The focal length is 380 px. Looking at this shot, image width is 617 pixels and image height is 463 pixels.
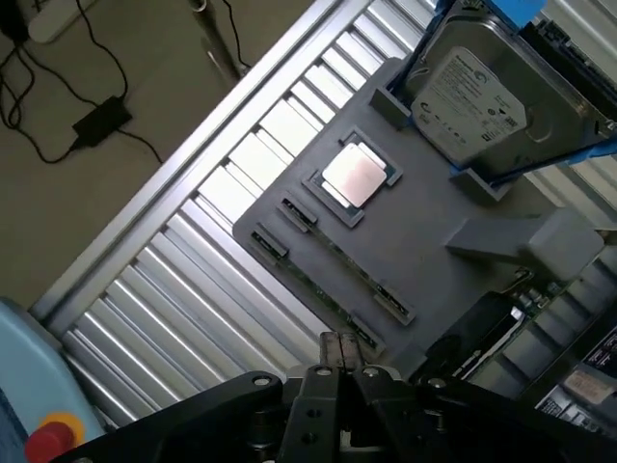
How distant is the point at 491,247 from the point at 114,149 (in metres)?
1.232

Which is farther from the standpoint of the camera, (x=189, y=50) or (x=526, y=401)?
(x=189, y=50)

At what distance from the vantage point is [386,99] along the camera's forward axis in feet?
0.948

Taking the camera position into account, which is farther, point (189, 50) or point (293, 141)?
point (189, 50)

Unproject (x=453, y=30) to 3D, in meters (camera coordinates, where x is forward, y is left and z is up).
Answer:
(0.195, -0.076, 0.107)

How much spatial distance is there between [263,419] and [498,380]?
1.011ft

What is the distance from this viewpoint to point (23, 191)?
1209 mm

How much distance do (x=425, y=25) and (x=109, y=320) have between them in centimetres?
38.3

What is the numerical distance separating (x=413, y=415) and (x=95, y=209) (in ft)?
4.333

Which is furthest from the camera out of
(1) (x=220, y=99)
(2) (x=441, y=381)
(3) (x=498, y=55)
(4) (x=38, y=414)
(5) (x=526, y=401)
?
(1) (x=220, y=99)

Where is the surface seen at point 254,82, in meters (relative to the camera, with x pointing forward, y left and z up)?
(0.331, 0.047, 0.134)

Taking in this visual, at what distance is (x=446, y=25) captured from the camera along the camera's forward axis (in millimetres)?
198

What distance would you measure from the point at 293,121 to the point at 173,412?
11.14 inches

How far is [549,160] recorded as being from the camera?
221 millimetres

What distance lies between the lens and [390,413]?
0.281ft

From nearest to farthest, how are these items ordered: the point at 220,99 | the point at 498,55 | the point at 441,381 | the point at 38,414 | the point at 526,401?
the point at 441,381 < the point at 498,55 < the point at 38,414 < the point at 526,401 < the point at 220,99

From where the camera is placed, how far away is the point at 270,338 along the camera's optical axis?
1.096ft

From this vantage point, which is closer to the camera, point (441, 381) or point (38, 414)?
point (441, 381)

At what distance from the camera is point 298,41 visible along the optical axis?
331 mm

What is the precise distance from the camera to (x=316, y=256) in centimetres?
32.5

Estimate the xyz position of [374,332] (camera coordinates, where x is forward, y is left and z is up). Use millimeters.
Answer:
(323, -57, -82)

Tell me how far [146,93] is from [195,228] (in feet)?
3.425

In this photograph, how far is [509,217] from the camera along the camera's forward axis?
0.323 meters
